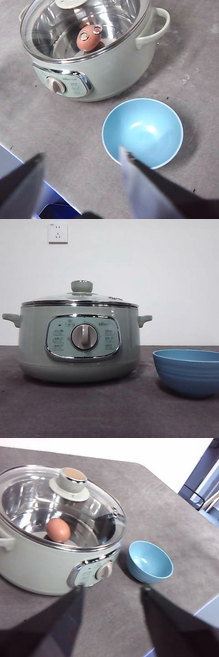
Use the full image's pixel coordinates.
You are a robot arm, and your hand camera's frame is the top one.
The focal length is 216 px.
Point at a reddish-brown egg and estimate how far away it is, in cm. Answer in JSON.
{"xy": [87, 39], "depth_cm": 42.6}
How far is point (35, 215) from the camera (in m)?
0.387
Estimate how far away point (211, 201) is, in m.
0.059
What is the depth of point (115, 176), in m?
0.367
